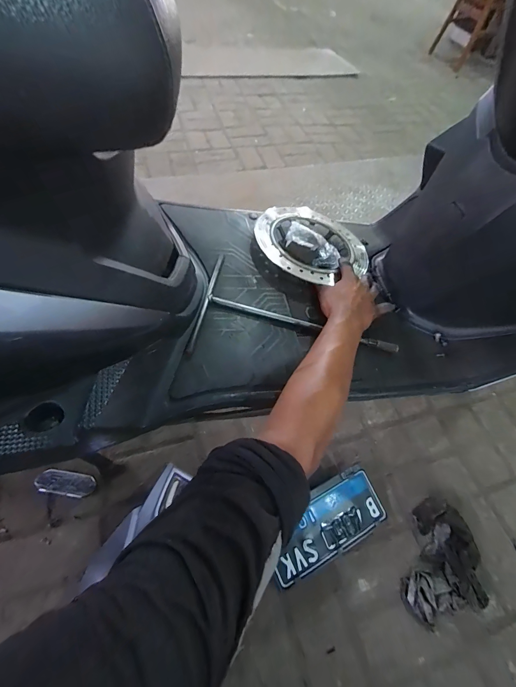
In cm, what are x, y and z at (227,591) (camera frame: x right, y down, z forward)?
(-1.9, 15.6, 19.1)

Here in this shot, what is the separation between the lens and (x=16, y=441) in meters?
0.296

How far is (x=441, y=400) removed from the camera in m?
0.857

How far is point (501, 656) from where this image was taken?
1.769 feet

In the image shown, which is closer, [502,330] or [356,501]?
[502,330]

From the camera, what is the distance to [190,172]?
1461 millimetres

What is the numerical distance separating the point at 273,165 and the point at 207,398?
154.2cm

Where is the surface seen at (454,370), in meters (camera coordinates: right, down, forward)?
(0.317, 0.045, 0.493)

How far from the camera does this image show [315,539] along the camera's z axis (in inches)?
24.77

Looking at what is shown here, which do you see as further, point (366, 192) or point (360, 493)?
point (366, 192)

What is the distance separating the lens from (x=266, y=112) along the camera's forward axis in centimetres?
183.9

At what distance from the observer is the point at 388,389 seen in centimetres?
45.6

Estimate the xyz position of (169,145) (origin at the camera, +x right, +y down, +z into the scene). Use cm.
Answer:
(-44.3, -99.9, 161.6)

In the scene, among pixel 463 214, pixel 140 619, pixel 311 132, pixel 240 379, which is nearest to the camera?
pixel 140 619

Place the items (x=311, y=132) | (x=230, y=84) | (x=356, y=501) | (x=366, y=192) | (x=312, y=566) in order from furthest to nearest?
(x=230, y=84) → (x=311, y=132) → (x=366, y=192) → (x=356, y=501) → (x=312, y=566)

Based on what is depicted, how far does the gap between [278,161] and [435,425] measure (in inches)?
56.55

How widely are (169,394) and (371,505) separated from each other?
0.550 m

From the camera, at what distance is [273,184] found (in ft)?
4.752

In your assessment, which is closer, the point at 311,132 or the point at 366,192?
the point at 366,192

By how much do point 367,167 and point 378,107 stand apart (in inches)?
34.11

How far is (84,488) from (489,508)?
93.6 centimetres

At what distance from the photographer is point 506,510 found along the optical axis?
0.700 meters

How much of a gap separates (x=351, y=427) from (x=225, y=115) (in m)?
1.897
